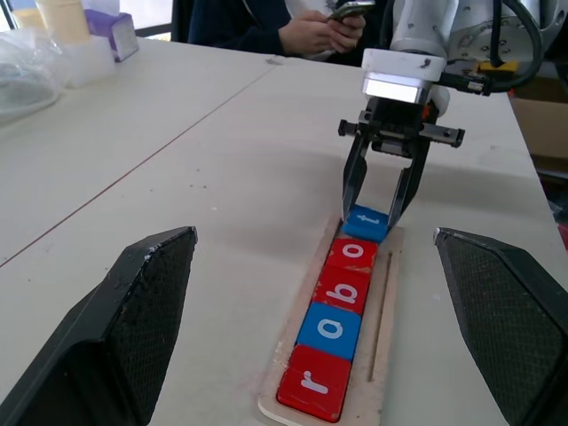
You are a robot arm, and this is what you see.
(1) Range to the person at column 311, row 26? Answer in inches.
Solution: 30.5 in.
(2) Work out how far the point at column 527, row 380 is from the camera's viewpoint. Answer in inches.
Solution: 2.5 in.
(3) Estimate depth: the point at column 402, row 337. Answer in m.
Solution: 0.207 m.
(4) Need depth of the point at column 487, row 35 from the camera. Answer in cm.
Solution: 24.8 cm.
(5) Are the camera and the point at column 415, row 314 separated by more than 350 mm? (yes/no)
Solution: No.
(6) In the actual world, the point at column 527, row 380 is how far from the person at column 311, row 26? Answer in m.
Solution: 0.846 m.
